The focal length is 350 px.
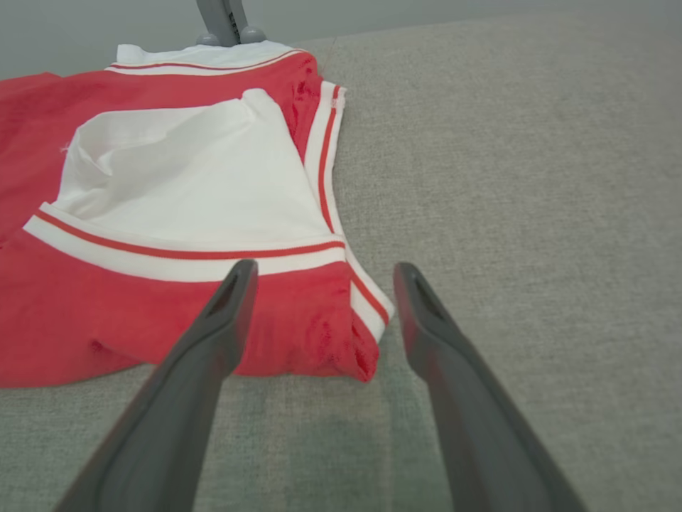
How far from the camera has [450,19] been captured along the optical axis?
1.642 ft

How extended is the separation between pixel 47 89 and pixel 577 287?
32.2 cm

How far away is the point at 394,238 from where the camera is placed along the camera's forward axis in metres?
0.162

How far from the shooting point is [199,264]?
5.84 inches

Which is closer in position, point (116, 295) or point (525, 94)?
point (116, 295)

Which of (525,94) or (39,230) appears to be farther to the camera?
(525,94)

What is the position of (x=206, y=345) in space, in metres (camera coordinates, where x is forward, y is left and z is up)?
(0.075, 0.029, -0.020)

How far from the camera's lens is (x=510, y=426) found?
0.063m

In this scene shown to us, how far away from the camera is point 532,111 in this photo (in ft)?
0.660

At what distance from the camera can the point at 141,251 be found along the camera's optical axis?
0.152m

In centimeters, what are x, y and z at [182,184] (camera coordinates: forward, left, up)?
(17.3, 8.0, 3.6)

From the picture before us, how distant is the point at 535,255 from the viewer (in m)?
0.155

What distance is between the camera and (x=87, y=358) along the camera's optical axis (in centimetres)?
14.0

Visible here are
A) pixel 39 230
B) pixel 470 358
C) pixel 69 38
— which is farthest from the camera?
pixel 69 38

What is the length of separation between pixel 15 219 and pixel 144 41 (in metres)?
0.473

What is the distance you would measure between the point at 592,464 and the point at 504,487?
0.306ft

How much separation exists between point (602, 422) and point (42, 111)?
33.8 centimetres

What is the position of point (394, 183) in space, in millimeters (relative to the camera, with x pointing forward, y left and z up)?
(179, -27, 38)

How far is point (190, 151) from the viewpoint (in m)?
0.180

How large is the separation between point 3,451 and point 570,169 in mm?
284

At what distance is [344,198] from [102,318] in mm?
121

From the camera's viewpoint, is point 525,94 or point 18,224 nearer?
point 18,224

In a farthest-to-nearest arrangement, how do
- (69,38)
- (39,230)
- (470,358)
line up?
(69,38) → (39,230) → (470,358)
